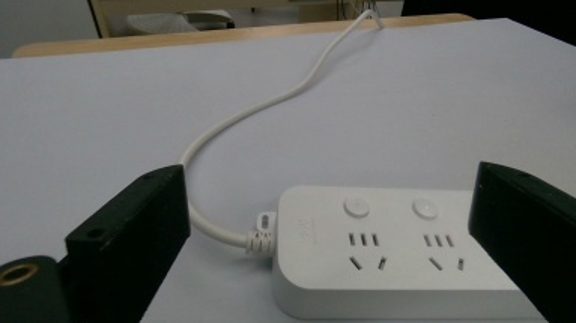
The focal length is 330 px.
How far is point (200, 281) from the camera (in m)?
0.179
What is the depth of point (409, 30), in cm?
53.0
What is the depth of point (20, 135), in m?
0.259
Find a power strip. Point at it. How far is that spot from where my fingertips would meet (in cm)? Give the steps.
Where the fingertips would meet: pixel (321, 181), depth ≈ 11.4 cm
Power strip: pixel (381, 257), depth ≈ 16.6 cm
Ahead = object depth - fingertip depth = 16.6 - 11.4 = 5.2 cm
Right of the fingertips ≈ 3.5 cm
Down from the fingertips ≈ 4.3 cm
Total distance = √(ahead² + right² + down²) = √(5.2² + 3.5² + 4.3²) = 7.6 cm
